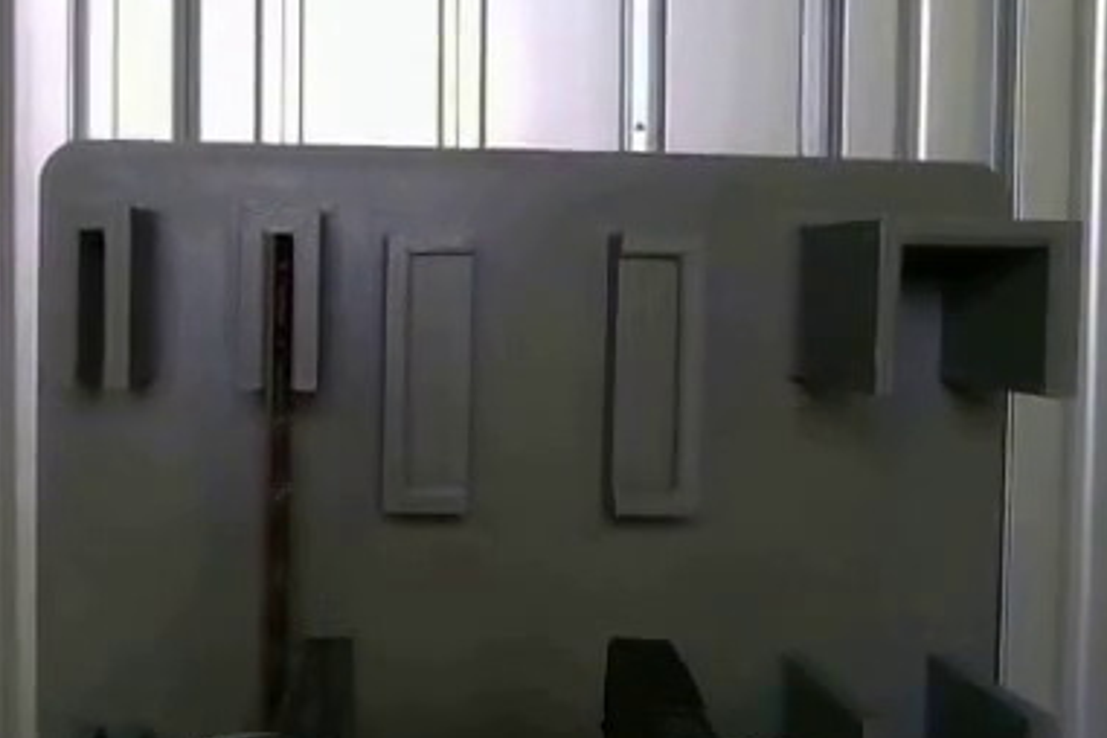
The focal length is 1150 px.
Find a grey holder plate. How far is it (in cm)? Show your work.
Location: (565, 443)
Endpoints: (38, 552), (999, 575)
Size in pixels = √((999 − 38)² + (575 − 552)²) = 961 px
True size ≈ 20.7 cm
Depth = focal length × true size / size in pixels = 1150 × 20.7 / 961 = 24.8 cm
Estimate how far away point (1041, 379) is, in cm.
21.1
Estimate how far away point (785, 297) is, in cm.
24.2
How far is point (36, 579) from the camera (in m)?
0.247
